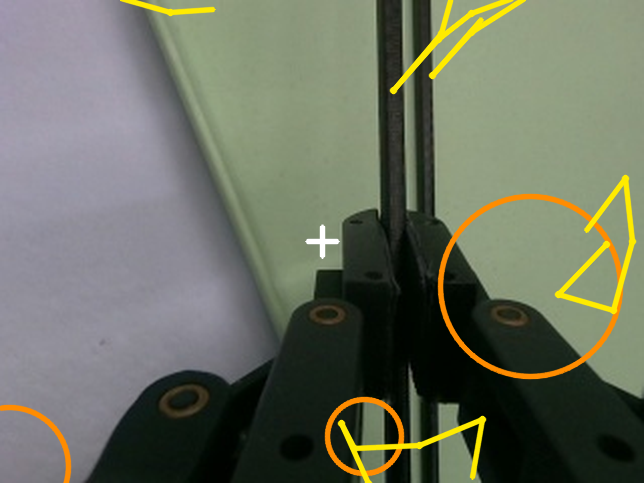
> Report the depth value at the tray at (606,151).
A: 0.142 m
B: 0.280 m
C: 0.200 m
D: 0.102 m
C
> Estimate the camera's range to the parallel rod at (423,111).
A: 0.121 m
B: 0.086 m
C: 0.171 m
A
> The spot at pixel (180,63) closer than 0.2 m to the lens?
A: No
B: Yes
B
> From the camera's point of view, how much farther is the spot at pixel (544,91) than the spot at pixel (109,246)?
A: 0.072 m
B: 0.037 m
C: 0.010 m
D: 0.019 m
A
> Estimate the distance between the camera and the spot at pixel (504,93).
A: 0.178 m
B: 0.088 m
A
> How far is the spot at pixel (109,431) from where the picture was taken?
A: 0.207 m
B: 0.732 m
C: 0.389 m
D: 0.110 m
D
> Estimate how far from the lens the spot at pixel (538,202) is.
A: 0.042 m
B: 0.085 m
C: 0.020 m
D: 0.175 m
D
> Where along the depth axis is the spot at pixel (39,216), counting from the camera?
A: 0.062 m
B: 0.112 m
B
